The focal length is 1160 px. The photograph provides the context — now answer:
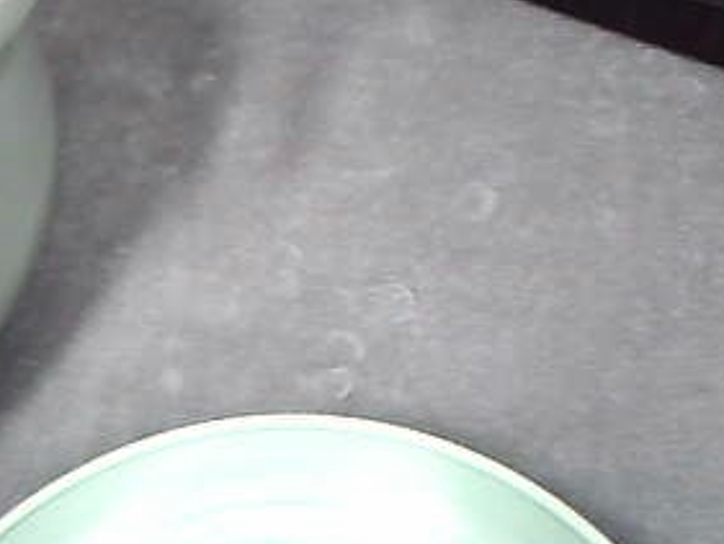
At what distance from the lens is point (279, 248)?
0.35 m

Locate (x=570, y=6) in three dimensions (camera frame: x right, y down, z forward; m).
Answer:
(0.066, -0.085, 0.392)

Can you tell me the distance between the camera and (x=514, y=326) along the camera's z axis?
327 mm

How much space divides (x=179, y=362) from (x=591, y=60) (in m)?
0.16

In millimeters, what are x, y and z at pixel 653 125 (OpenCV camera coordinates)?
(86, -43, 364)

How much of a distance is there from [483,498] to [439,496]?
0.43 inches

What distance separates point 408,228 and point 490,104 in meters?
0.05

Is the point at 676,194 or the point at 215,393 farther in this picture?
the point at 676,194

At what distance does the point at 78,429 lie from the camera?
1.055 feet

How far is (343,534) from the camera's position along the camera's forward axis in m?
0.29

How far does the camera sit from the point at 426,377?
32.0cm

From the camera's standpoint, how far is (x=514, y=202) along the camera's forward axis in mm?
353

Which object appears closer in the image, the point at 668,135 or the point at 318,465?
the point at 318,465

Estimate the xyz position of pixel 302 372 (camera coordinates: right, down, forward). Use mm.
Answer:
(-16, 28, 325)

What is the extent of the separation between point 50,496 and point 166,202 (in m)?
0.12

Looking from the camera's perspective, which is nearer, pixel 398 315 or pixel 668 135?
pixel 398 315

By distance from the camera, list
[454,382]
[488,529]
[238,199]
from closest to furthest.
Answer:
[488,529], [454,382], [238,199]

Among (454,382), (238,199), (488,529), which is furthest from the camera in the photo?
(238,199)

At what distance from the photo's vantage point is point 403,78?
1.275ft

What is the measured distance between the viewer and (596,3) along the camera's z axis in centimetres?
38.5

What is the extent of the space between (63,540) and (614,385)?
0.15 metres

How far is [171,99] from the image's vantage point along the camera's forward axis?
15.60 inches

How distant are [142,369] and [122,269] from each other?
0.04 m
